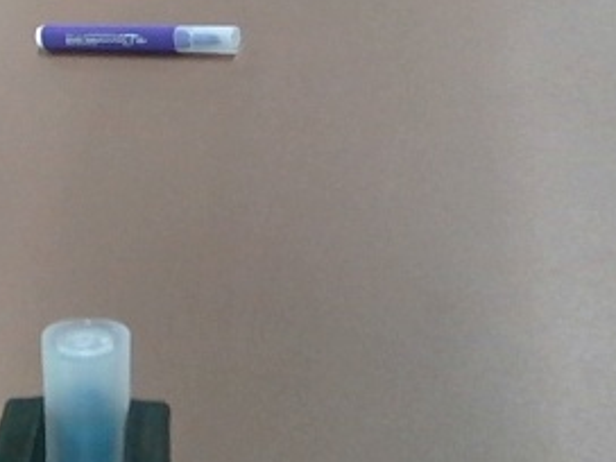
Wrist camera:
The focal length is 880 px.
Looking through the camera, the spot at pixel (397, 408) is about 0.350 m away.
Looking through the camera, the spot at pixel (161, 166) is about 0.441 m away.
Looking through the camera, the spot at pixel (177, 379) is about 0.372 m away.
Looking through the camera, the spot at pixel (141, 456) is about 0.139 m away.
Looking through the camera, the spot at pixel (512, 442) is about 0.336 m away.
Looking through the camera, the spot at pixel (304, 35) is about 0.476 m away.
